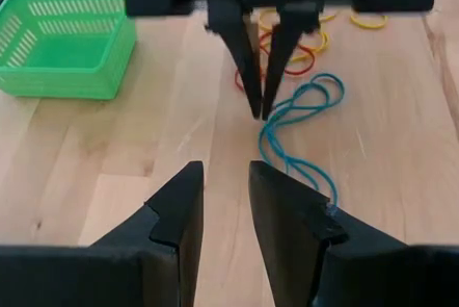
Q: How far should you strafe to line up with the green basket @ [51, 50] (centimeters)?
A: 17.8 centimetres to the left.
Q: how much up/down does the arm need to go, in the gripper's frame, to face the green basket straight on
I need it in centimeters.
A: 0.2 centimetres up.
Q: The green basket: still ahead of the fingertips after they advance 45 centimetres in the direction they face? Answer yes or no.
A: No.
